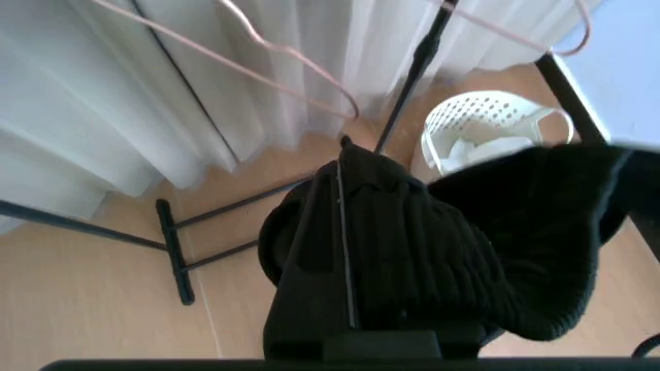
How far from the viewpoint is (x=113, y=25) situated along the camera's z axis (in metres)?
0.58

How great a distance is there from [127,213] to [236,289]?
1.705ft

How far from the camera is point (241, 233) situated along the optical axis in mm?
1278

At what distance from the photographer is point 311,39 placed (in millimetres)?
874

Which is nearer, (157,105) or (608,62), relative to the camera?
(157,105)

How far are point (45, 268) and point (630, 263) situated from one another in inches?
87.29

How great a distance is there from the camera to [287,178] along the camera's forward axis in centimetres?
134.9

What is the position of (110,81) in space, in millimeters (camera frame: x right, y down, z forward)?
(-459, -222, 720)

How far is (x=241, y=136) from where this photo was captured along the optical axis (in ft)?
3.72

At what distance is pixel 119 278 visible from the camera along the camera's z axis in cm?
121.9

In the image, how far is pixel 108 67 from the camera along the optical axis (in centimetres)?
69.3

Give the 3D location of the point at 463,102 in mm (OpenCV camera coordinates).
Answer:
(475, -285, 1156)

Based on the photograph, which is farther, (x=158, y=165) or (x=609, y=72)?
(x=609, y=72)

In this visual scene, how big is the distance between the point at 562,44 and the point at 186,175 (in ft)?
5.30

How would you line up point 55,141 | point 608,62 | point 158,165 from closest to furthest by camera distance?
point 55,141
point 158,165
point 608,62

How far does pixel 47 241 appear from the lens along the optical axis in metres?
1.26

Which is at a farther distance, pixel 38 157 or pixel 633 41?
pixel 633 41

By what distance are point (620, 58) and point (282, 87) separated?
1.23 meters

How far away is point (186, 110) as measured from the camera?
0.85 m

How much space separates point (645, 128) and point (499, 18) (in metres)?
0.70

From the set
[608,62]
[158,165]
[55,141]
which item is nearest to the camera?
[55,141]

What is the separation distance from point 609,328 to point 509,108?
0.89 meters

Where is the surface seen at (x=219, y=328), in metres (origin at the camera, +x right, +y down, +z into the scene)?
(-0.369, 0.499, 1.172)
